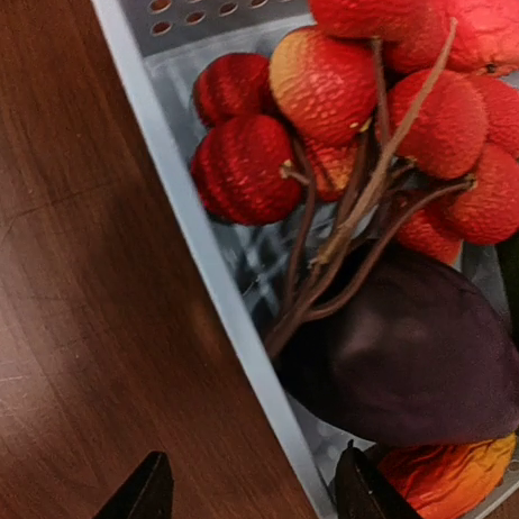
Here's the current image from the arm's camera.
Which of the basket at (164, 41) and the dark purple eggplant at (416, 364) sits nearer to my fingertips?
1) the dark purple eggplant
2) the basket
-> 1
